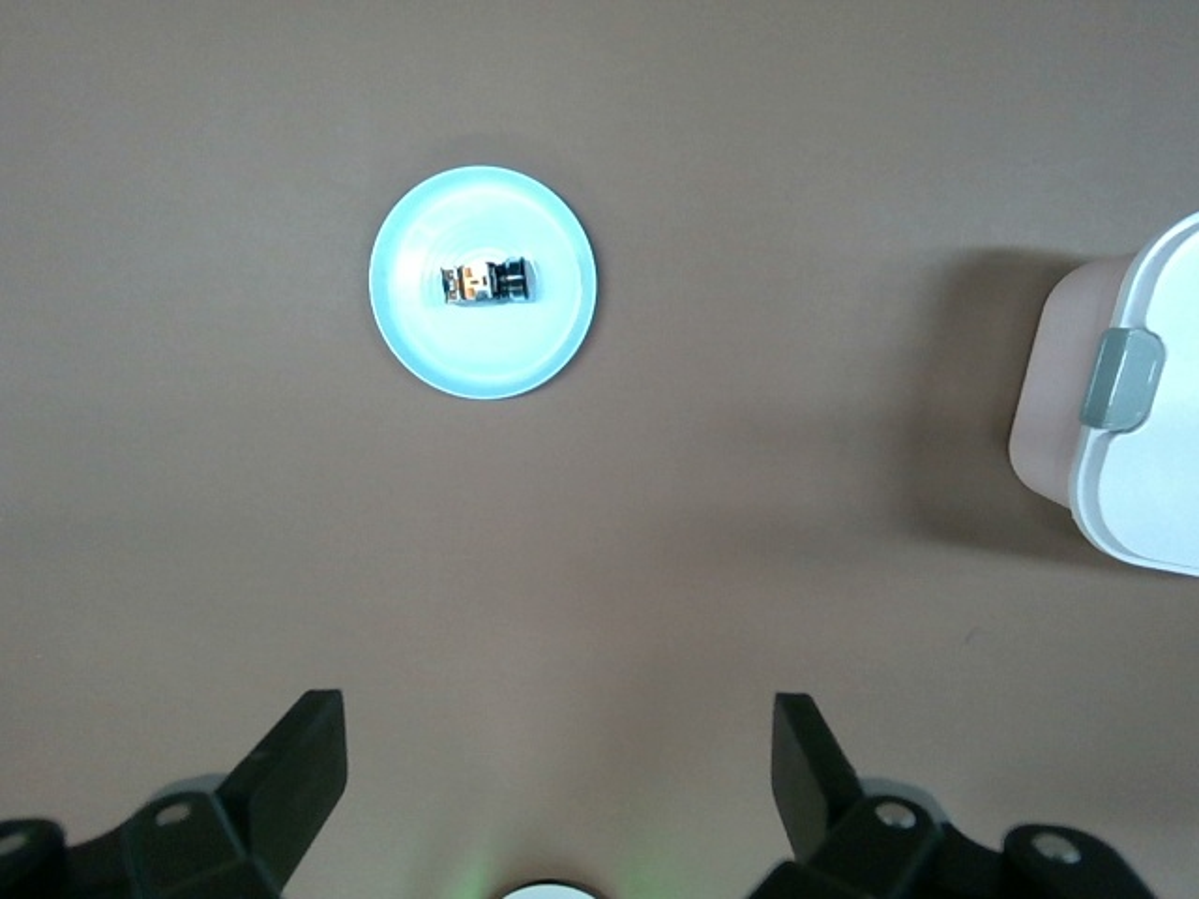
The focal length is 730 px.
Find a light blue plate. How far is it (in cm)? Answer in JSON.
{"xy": [463, 216], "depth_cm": 59.2}
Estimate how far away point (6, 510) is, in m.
0.65
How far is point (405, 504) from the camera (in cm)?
64.2
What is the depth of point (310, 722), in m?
0.13
